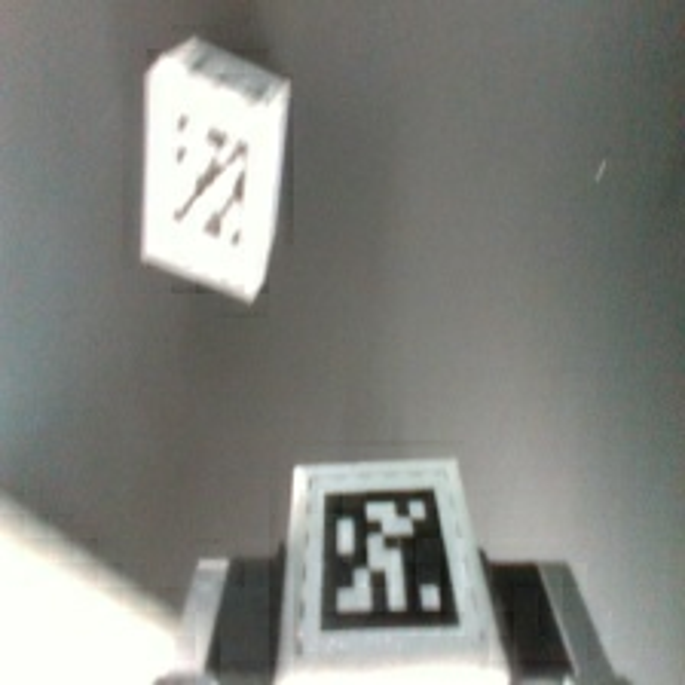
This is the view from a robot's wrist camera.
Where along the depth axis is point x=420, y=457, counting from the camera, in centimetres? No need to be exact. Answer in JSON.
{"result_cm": 19}
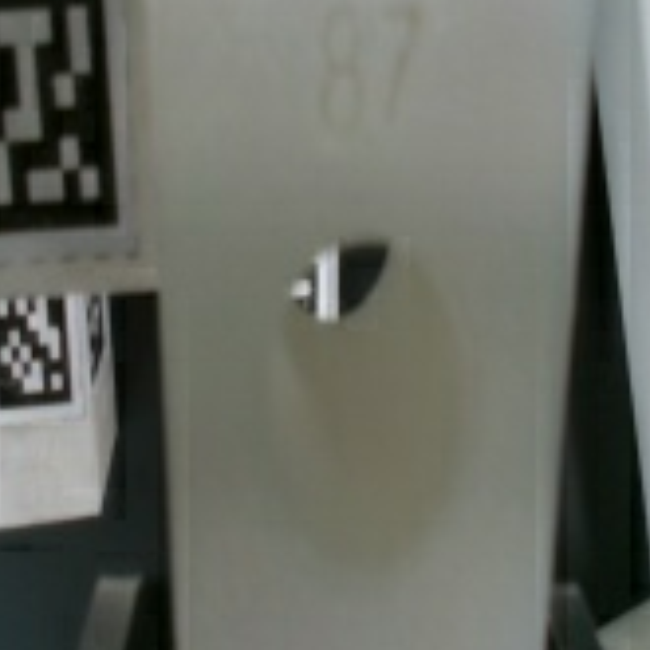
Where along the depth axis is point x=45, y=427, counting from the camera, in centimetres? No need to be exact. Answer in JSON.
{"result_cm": 17}
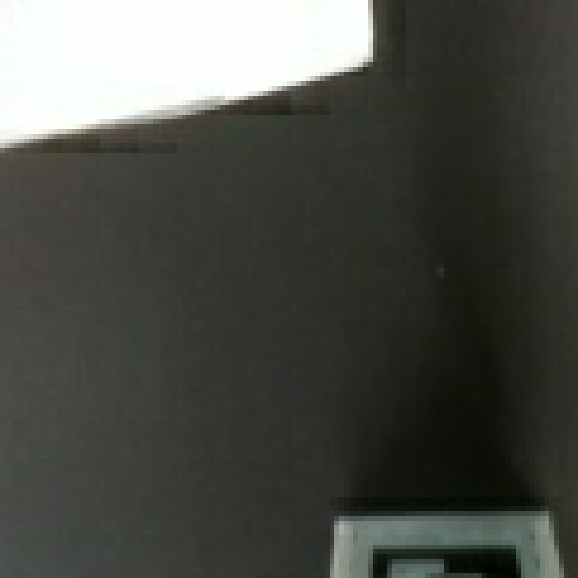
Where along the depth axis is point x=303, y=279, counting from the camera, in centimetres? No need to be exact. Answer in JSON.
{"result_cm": 11}
